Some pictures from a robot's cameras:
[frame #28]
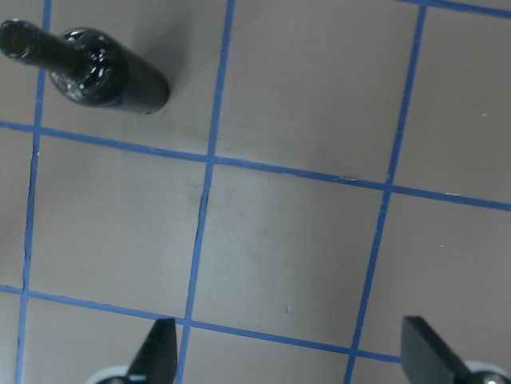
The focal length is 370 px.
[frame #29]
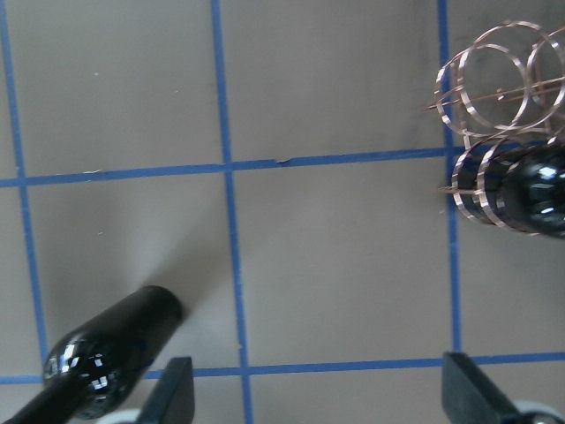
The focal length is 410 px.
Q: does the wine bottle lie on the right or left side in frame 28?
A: Left
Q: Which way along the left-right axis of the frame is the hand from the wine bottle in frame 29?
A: Right
